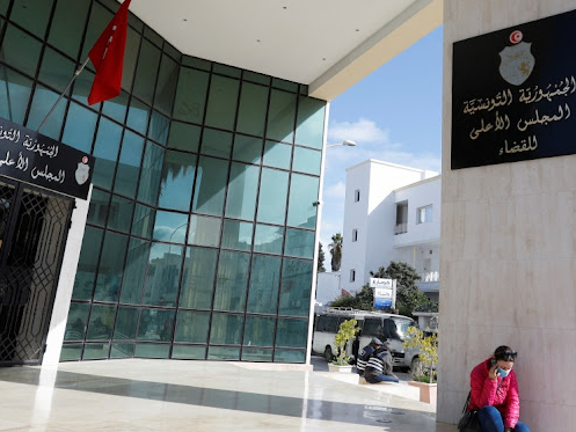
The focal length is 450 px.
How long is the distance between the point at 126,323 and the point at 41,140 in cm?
487

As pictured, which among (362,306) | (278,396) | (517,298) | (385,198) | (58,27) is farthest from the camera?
(385,198)

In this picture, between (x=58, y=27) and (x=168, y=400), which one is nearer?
(x=168, y=400)

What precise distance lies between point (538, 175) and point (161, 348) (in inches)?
372

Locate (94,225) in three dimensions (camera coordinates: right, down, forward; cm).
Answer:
(-434, 21, 991)

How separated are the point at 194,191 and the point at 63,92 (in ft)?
14.6

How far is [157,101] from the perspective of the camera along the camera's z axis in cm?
1186

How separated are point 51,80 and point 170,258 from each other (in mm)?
5187

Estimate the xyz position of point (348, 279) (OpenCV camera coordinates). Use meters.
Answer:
(4.93, 5.30, 37.60)

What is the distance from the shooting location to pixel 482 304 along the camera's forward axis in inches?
230

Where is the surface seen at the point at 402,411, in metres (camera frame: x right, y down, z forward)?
(1.62, 2.78, 6.45)

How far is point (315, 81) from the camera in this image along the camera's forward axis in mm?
13983

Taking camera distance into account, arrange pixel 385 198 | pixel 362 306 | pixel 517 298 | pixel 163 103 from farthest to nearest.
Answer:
pixel 385 198 > pixel 362 306 > pixel 163 103 > pixel 517 298

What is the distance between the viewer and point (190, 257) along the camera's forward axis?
480 inches

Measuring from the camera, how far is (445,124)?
6771 millimetres

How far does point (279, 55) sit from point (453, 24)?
22.0 ft

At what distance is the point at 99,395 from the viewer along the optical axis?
5.88 metres

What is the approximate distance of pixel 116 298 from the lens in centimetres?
1065

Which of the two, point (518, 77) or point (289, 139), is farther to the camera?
point (289, 139)

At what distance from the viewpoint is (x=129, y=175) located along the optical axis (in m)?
10.9

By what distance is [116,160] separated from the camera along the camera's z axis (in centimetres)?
1051

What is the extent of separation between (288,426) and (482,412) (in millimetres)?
2032

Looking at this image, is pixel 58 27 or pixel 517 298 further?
pixel 58 27
